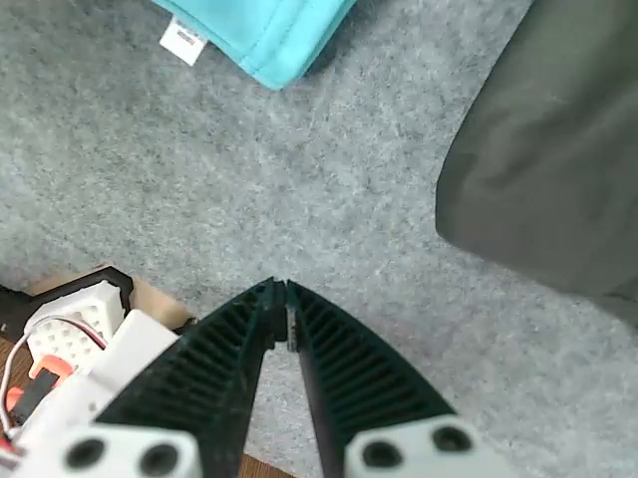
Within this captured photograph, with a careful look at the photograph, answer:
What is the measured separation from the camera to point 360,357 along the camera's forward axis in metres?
0.101

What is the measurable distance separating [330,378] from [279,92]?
12.6 cm

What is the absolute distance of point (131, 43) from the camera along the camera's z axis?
179 mm

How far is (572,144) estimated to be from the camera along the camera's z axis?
0.163m

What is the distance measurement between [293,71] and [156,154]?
0.076m

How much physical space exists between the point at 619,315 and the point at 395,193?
0.122 m

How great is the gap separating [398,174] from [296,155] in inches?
1.76

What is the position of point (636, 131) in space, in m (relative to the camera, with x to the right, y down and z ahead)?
(0.112, -0.035, 0.157)

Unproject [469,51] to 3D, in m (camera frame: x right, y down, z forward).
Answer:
(0.058, -0.067, 0.168)

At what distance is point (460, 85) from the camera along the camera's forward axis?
0.174m

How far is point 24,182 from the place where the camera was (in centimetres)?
21.7

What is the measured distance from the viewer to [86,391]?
175 mm

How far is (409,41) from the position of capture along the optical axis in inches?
6.64

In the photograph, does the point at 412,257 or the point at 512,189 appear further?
the point at 412,257

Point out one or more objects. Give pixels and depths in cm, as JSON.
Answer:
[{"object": "table", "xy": [329, 180], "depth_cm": 20.0}]

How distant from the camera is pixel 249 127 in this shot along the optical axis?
192 mm

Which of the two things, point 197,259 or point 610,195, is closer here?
point 610,195
